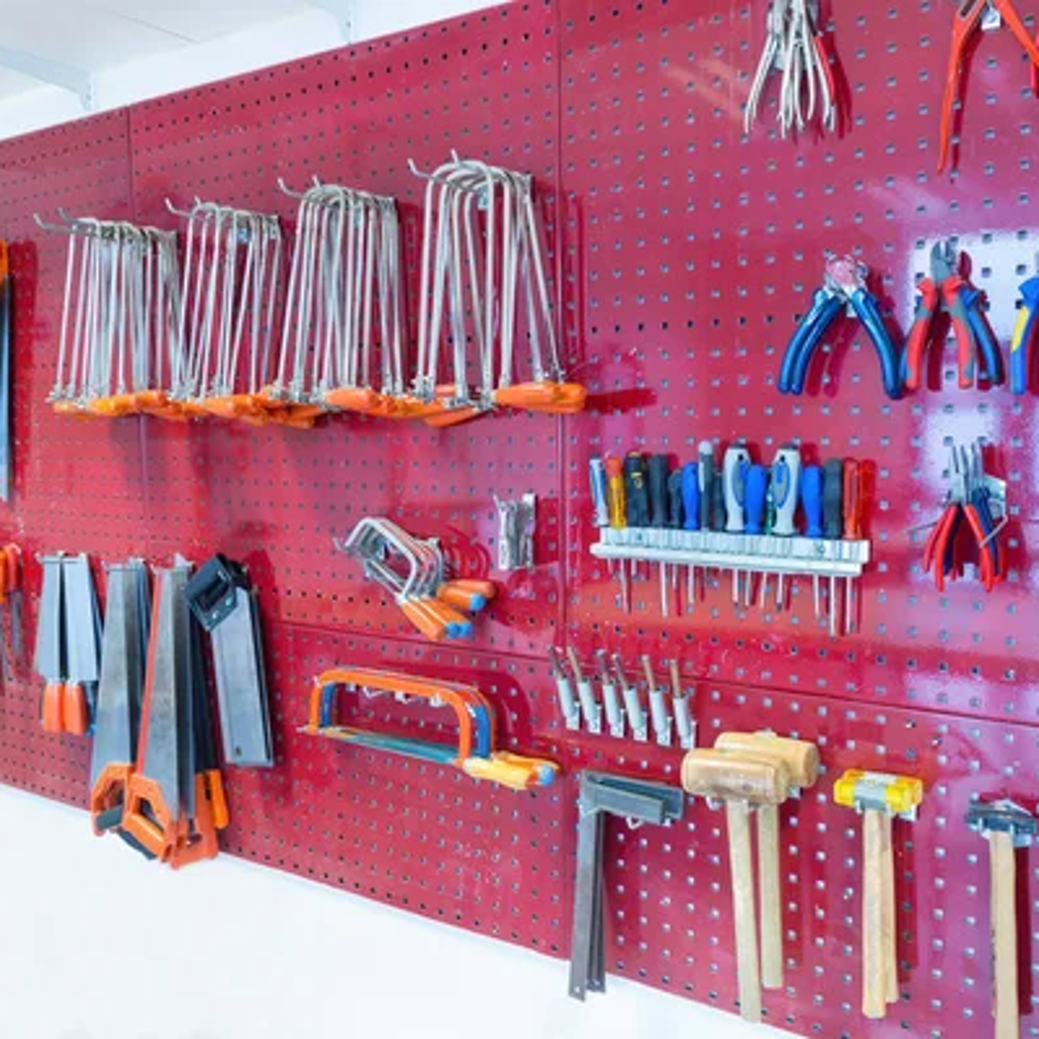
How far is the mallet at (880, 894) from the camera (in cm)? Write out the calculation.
Opposite edges: (896, 773), (866, 1017)
Physical size parallel to the image plane ≈ 34.5 cm
Size in pixels = sqrt((896 - 866)^2 + (1017 - 773)^2) = 246 px
Focal length ≈ 940 px
Depth = focal length * physical size / size in pixels = 940 * 34.5 / 246 = 131.8 cm
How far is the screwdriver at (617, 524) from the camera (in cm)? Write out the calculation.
Opposite edges: (613, 456), (624, 611)
Physical size parallel to the image plane ≈ 24.3 cm
Size in pixels = sqrt((624 - 613)^2 + (611 - 456)^2) = 155 px
Depth = focal length * physical size / size in pixels = 940 * 24.3 / 155 = 147.4 cm
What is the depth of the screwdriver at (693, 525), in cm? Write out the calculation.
Opposite edges: (691, 462), (691, 605)
Physical size parallel to the image plane ≈ 21.5 cm
Size in pixels = 605 - 462 = 143 px
Depth = focal length * physical size / size in pixels = 940 * 21.5 / 143 = 141.3 cm
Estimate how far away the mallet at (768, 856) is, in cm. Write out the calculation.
Opposite edges: (728, 732), (780, 989)
Physical size parallel to the image plane ≈ 39.4 cm
Size in pixels = sqrt((780 - 728)^2 + (989 - 732)^2) = 262 px
Depth = focal length * physical size / size in pixels = 940 * 39.4 / 262 = 141.4 cm
